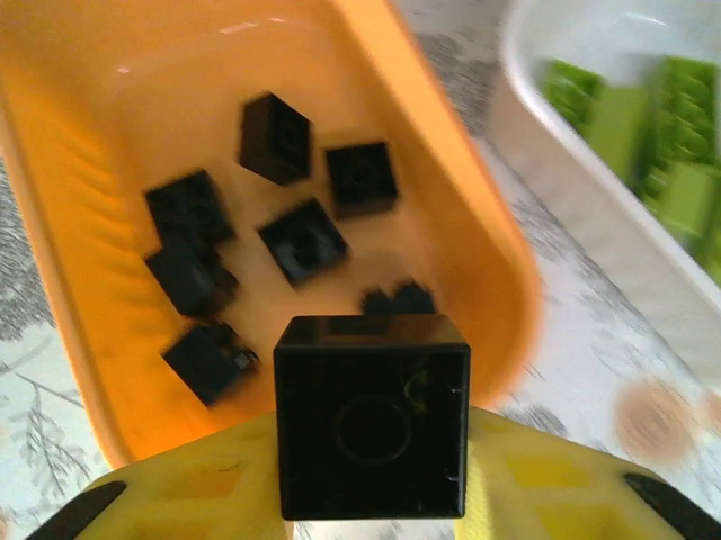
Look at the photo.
From where this photo was taken, how far away is the point at x=34, y=113?
182 mm.
How distant is the point at x=630, y=410 from the point at x=473, y=447?
188 mm.
Depth to the point at x=580, y=339, please.
223 mm.
Find the depth of the point at x=444, y=360.
70 mm.
Give the depth of the point at x=124, y=167 relative to the camera.
225 mm.
I need to know which is nearer the camera, the point at x=473, y=447 or the point at x=398, y=108.
The point at x=473, y=447.
